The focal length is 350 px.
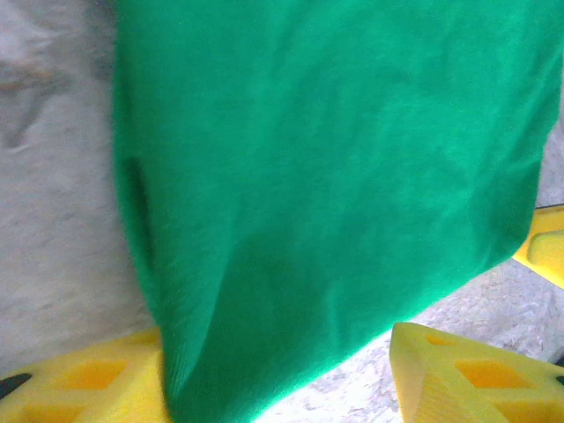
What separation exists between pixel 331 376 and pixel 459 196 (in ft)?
0.31

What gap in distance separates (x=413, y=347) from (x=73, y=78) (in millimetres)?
93

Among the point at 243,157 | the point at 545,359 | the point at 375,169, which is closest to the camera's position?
the point at 243,157

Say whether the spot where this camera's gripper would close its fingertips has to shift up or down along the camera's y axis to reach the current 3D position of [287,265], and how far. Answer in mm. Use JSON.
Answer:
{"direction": "up", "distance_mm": 19}

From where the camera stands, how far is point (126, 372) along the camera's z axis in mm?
66

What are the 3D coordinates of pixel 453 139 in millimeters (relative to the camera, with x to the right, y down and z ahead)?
(67, -29, 137)

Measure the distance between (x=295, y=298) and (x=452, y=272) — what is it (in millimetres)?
81

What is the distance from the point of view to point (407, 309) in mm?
132

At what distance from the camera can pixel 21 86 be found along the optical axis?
6.6cm

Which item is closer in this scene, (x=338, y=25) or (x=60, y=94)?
(x=60, y=94)

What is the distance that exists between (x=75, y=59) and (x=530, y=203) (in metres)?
0.21

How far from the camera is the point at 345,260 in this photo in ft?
0.38

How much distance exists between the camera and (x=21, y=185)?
2.72 inches

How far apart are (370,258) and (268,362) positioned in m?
0.05

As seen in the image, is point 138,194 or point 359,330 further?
point 359,330

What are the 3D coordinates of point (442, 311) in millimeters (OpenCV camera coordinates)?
(89, 57, 196)

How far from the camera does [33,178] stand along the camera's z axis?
7.0 cm

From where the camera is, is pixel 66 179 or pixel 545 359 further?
pixel 545 359

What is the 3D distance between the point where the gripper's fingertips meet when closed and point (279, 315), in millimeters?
10

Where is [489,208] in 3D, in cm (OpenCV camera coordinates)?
(10.0, -0.2, 16.9)

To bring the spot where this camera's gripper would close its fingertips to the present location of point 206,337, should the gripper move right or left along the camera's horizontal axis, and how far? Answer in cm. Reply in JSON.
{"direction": "left", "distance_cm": 2.2}

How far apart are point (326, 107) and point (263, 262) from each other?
4.9 cm

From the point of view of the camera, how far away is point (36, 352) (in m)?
0.08

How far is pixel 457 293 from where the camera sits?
20.4cm

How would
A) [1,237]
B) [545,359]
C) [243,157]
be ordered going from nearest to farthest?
[1,237]
[243,157]
[545,359]

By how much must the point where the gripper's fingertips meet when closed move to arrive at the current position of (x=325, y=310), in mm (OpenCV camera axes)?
(11, -4, 17)

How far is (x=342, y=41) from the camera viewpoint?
0.10 meters
